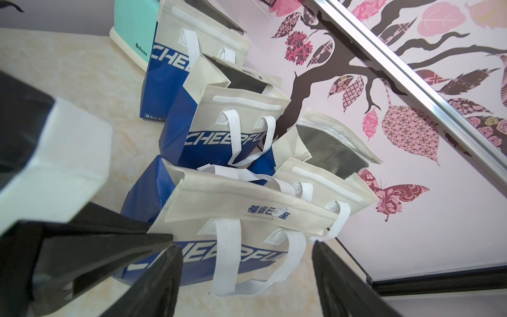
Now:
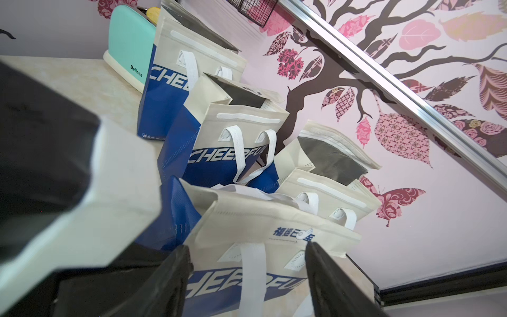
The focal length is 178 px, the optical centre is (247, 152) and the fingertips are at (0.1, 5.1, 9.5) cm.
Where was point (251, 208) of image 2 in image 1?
[220, 187]
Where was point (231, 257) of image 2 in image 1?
[211, 231]
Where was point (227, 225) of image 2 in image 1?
[198, 201]
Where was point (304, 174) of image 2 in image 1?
[299, 164]
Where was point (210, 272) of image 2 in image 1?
[192, 243]
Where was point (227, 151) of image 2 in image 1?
[225, 135]
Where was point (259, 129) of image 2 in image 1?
[258, 114]
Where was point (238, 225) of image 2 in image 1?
[210, 202]
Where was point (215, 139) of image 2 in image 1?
[212, 122]
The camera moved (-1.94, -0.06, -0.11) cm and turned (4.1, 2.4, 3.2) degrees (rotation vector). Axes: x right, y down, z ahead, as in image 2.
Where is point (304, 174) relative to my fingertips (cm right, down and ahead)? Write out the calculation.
In image 1: (299, 164)
Lens distortion: small
Without the rotation = (299, 164) rotated by (-4.1, -2.4, -3.2) degrees = (292, 174)
Shift in x = 292 - 304 = -12 px
Pixels from centre = 292 - 247 = 45 px
Depth = (focal length × move right - pixels from centre × move ahead) / shift = (178 × (-1.94) - 45 × (-0.11)) / (-12) = (-345.32 - (-4.95)) / (-12) = -340.37 / (-12) = 28.4 cm
Right of the camera ≈ 9.0 cm
Down from the camera ≈ 3.3 cm
From the fingertips = (right, down, depth) - fingertips = (9.0, 3.3, 28.4) - (0.1, 5.1, 9.5) = (8.9, -1.8, 18.9) cm
Between the fingers? no
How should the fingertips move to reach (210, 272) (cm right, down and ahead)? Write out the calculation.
In image 1: (192, 243)
Lens distortion: small
Without the rotation = (192, 243) rotated by (-4.1, -2.4, -3.2) degrees = (187, 264)
Shift in x = 187 - 210 = -23 px
Pixels from centre = 187 - 247 = -60 px
Depth = (focal length × move right - pixels from centre × move ahead) / shift = (178 × (-1.94) - (-60) × (-0.11)) / (-23) = (-345.32 - 6.6) / (-23) = -351.92 / (-23) = 15.3 cm
Right of the camera ≈ -3.2 cm
Down from the camera ≈ 9.6 cm
From the fingertips = (right, down, depth) - fingertips = (-3.2, 9.6, 15.3) - (0.1, 5.1, 9.5) = (-3.3, 4.5, 5.8) cm
Between the fingers? no
